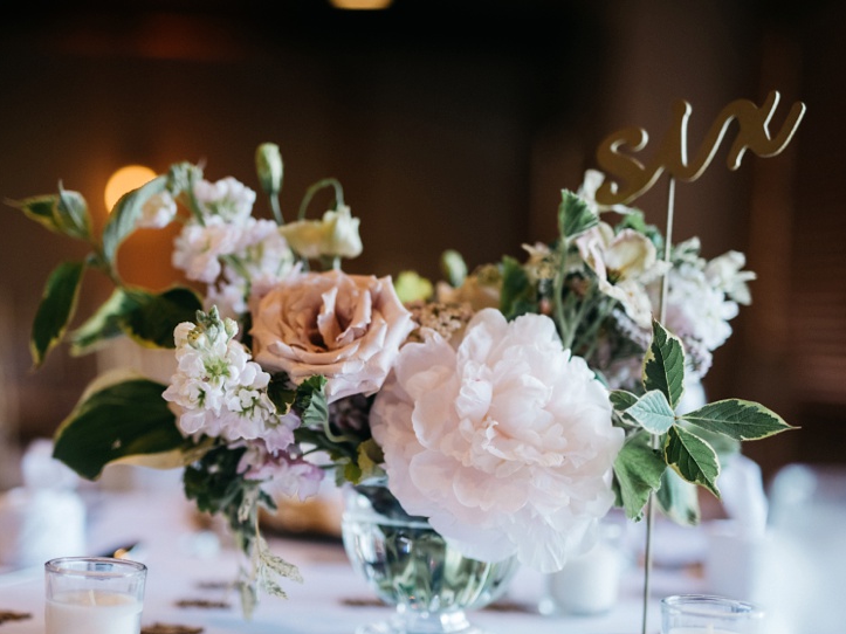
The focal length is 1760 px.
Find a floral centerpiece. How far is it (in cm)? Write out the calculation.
Position in the image: (400, 366)
Opposite edges: (38, 331), (786, 425)
Size in pixels = sqrt((786 - 38)**2 + (425 - 331)**2) = 754 px
True size ~ 39.0 cm
Distance from the camera = focal length * true size / size in pixels = 1760 * 39.0 / 754 = 91.0 cm
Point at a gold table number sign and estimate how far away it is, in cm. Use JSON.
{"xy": [628, 188], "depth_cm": 94.8}
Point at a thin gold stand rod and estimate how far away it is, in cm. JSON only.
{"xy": [657, 439], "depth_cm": 90.7}
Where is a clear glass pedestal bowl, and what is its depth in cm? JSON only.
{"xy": [418, 581], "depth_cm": 96.2}
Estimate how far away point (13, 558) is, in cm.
118.7
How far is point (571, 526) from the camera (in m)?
0.862
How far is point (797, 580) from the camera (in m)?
0.610
